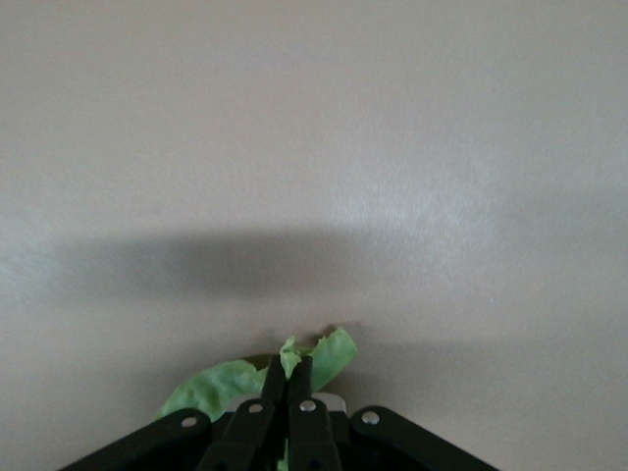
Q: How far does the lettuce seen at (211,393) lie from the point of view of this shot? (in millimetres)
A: 155 mm
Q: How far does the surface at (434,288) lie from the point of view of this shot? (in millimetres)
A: 171 mm
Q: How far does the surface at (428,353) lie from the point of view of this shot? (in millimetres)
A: 171 mm
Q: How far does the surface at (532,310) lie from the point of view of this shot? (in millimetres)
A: 170 mm
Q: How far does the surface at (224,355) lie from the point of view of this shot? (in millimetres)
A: 174 mm
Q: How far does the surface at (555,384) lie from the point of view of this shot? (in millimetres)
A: 170 mm
